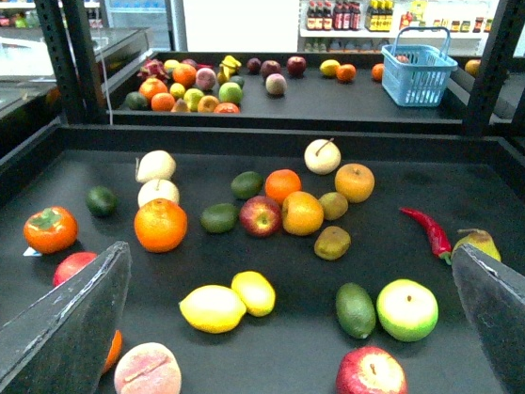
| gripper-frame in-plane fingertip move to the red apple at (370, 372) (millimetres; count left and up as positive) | (-123, -353) |
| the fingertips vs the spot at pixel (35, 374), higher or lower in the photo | higher |
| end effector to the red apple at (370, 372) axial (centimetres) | 18.6 |
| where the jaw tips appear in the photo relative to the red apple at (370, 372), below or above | above |
